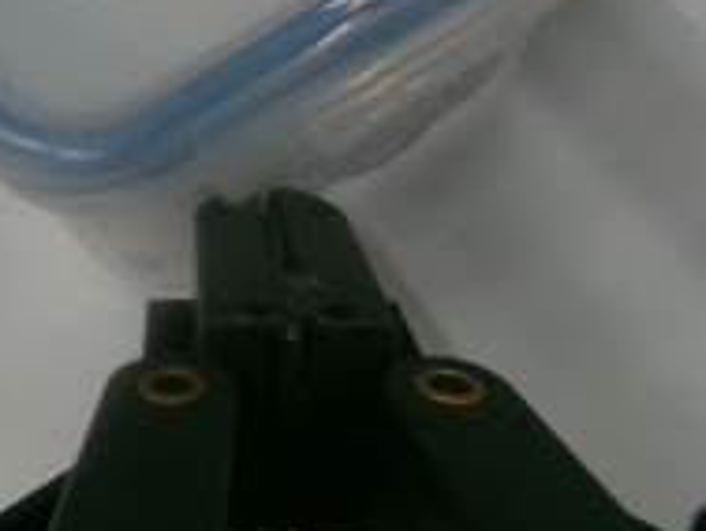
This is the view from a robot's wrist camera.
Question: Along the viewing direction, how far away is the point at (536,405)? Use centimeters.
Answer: 12.2 centimeters

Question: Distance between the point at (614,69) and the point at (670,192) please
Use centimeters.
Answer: 2.3 centimeters

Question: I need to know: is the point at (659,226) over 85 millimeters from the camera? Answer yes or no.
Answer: yes

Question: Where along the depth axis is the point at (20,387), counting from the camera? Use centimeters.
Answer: 11.8 centimeters

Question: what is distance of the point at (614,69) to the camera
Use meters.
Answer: 0.142 meters

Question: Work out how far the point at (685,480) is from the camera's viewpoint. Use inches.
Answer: 4.7 inches

